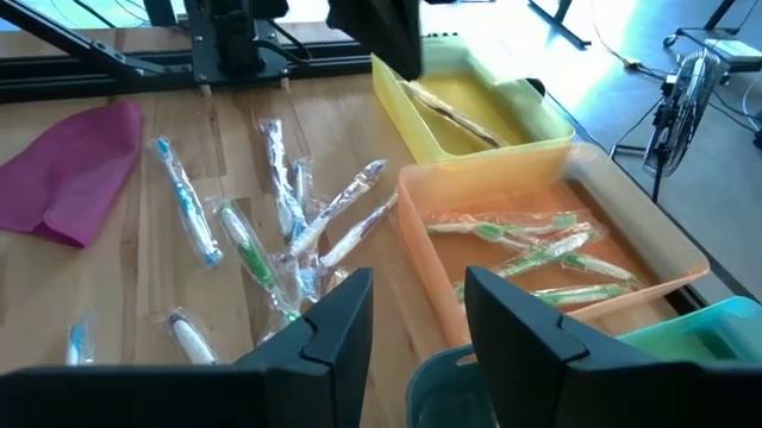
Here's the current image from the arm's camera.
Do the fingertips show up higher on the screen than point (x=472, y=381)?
Yes.
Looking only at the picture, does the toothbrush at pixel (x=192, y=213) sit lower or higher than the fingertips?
The toothbrush at pixel (x=192, y=213) is higher in the picture.
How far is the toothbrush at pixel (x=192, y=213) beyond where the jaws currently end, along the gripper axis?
Around 260 mm to go.
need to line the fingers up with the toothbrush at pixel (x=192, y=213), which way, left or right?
The answer is left.
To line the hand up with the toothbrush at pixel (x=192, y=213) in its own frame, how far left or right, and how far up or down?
Move the gripper 206 mm to the left and 78 mm down.
